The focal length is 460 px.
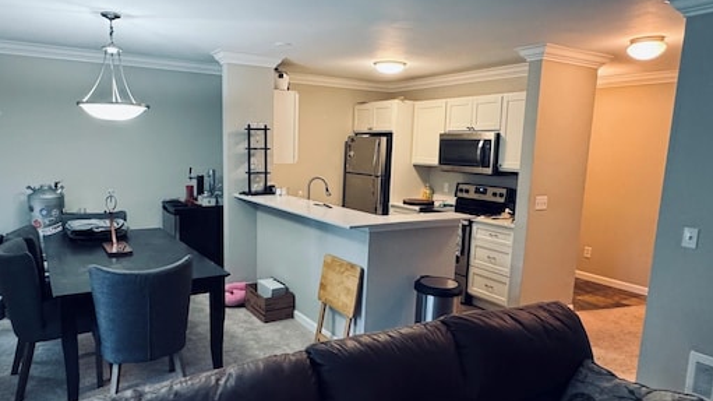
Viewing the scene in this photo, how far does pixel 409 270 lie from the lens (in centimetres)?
351

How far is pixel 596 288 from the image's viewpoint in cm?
583

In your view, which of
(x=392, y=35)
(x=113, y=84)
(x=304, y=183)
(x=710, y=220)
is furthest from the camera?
(x=304, y=183)

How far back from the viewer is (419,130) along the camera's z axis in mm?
5875

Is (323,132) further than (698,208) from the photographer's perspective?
Yes

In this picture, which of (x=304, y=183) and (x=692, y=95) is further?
(x=304, y=183)

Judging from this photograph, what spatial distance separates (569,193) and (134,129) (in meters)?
4.55

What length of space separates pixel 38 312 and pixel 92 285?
1.94 feet

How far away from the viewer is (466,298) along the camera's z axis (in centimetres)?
504

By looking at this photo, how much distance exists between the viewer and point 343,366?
1565mm

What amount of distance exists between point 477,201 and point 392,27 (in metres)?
2.52

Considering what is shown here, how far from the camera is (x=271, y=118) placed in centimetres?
495

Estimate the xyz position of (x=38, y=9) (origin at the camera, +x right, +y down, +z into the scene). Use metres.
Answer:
(-2.20, -1.32, 3.10)

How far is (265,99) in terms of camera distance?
16.0 ft

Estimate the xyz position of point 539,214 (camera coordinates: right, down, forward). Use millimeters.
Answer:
(1672, 132, 4403)

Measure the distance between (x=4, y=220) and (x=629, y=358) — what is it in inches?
227

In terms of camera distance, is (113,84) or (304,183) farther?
(304,183)

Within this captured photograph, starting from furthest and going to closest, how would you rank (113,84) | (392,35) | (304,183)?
(304,183)
(113,84)
(392,35)

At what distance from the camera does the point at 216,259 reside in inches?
206

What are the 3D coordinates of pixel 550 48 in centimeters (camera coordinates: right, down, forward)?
(163, -129, 411)

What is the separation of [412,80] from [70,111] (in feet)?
13.5

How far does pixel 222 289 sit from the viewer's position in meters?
2.94

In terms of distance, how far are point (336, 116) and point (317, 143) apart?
18.3 inches
